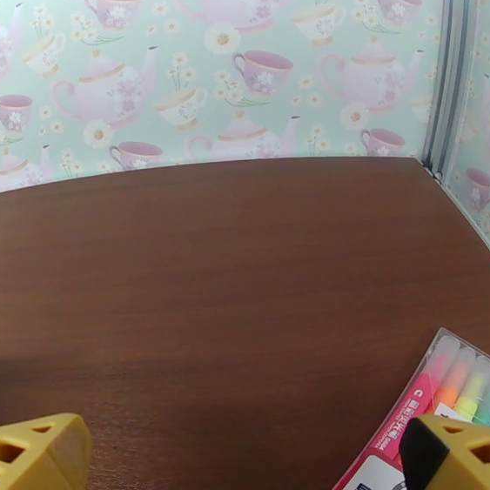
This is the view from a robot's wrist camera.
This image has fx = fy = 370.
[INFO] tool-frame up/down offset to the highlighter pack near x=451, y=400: 7.3 cm down
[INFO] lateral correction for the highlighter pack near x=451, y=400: 10.7 cm to the right
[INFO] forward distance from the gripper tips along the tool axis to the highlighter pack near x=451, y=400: 5.8 cm
